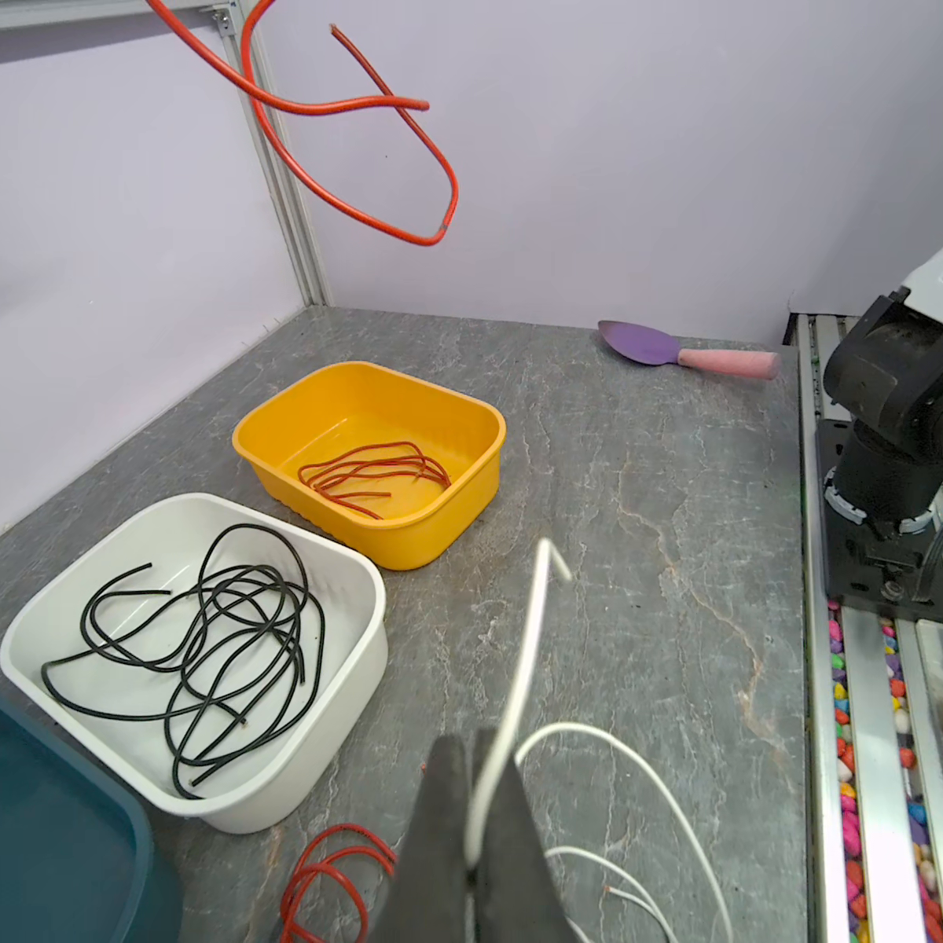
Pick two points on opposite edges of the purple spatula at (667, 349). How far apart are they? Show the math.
Actual span ≈ 19.2 cm
Opposite edges: (602, 336), (777, 372)
Span in the image = √((777 − 602)² + (372 − 336)²) = 179 px
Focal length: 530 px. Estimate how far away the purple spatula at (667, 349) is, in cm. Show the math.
Distance = focal length × actual span / span in the image = 530 × 19.2 / 179 = 56.8 cm
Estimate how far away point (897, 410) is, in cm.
31.7
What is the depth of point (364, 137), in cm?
74.0
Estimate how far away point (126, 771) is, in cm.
27.0
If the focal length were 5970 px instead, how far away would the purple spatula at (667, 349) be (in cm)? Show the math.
Distance = focal length × actual span / span in the image = 5970 × 19.2 / 179 = 640.4 cm
